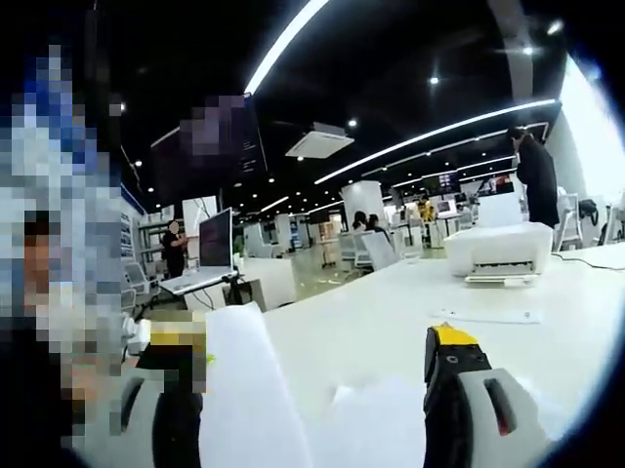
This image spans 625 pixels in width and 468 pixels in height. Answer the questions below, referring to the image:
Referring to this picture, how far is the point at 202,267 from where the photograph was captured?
868mm

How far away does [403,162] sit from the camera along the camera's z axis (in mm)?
5186

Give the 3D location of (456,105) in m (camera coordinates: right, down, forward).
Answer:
(2.537, -2.325, 2.405)

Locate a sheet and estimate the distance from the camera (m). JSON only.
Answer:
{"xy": [249, 400], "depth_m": 0.209}

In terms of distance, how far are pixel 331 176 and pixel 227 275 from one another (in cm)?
510.5

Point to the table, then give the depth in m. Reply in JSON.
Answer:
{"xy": [391, 313], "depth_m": 0.483}

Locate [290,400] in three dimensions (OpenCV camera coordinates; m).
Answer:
(-0.034, 0.243, 0.232)

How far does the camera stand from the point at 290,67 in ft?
5.78

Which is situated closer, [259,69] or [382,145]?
[259,69]

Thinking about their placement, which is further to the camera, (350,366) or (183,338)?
(350,366)

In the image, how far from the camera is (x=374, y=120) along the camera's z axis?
10.297 feet

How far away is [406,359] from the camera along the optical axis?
281 mm

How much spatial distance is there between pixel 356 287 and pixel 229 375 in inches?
25.07

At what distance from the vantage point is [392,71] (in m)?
1.89

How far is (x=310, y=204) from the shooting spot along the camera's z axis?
5.49 m

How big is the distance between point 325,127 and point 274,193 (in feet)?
8.72

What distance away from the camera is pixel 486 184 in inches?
171.60

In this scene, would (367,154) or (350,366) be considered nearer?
(350,366)

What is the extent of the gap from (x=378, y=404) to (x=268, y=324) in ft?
1.38
